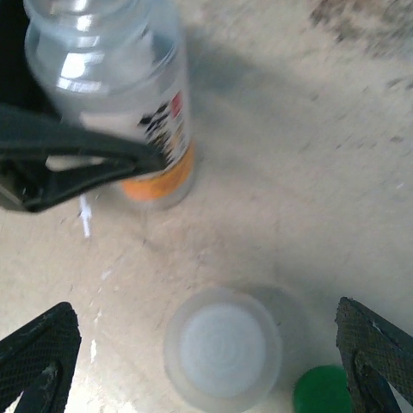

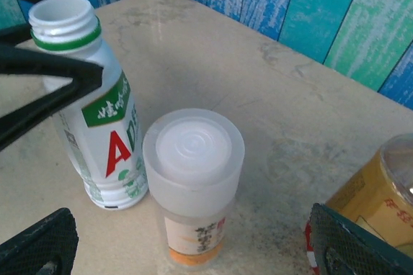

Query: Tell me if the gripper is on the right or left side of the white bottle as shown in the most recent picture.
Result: right
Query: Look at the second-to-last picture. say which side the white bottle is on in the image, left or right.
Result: left
